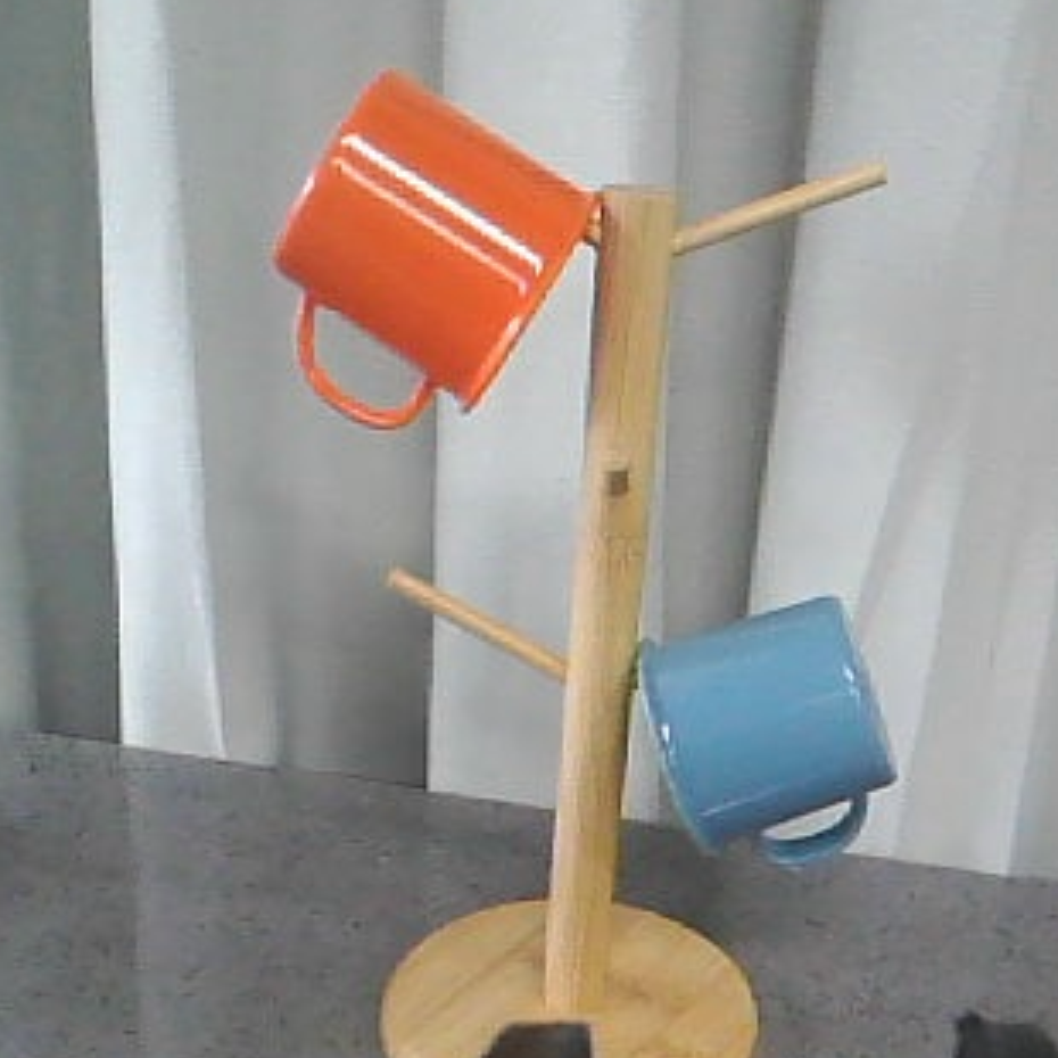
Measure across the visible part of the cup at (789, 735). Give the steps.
Actual size ≈ 7.0 cm
Edges: (666, 770), (880, 710)
Size in pixels = √((880 - 666)² + (770 - 710)²) = 222 px
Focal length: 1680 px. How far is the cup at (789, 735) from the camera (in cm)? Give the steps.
Depth = focal length × actual size / size in pixels = 1680 × 7.0 / 222 = 53.0 cm
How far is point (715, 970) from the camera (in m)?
0.627
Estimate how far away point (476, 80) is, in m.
0.607
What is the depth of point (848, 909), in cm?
69.6
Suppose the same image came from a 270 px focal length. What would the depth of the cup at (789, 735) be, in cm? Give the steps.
Depth = focal length × actual size / size in pixels = 270 × 7.0 / 222 = 8.5 cm
